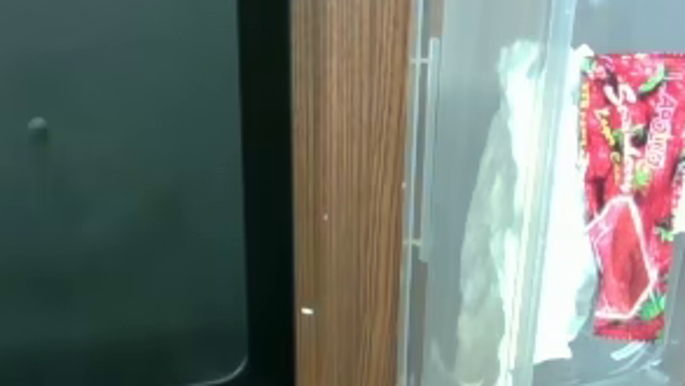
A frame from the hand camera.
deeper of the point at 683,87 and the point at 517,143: The point at 683,87
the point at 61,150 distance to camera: 0.299 m
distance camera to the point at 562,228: 0.356 m
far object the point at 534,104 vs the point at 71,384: The point at 71,384
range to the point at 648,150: 0.356 m
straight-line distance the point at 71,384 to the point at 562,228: 0.232 m
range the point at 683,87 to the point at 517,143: 0.112 m
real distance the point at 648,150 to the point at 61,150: 0.256 m
